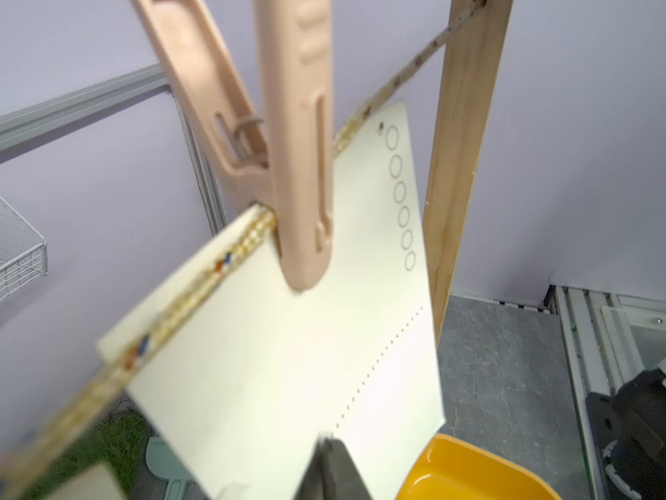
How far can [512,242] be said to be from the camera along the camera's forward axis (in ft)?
2.196

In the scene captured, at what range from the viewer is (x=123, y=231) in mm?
602

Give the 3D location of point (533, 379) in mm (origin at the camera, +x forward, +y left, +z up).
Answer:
(540, -285, -178)

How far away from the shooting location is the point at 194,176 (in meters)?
0.775

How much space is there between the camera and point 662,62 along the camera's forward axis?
502mm

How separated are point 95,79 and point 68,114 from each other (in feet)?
0.289

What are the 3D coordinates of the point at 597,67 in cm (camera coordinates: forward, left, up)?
(51.7, -33.8, 22.1)

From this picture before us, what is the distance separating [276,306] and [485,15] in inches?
7.27

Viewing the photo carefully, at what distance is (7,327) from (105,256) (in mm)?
180

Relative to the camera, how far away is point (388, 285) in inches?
4.63

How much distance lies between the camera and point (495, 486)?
0.397 m

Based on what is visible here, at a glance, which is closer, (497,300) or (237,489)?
(237,489)

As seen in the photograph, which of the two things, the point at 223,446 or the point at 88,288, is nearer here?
the point at 223,446

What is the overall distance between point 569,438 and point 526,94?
0.438 m

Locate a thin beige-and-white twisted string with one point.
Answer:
(242, 246)

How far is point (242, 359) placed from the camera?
0.217 ft

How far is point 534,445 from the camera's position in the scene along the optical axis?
463 millimetres

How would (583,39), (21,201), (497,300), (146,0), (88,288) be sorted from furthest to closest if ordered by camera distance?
(497,300) → (88,288) → (583,39) → (21,201) → (146,0)
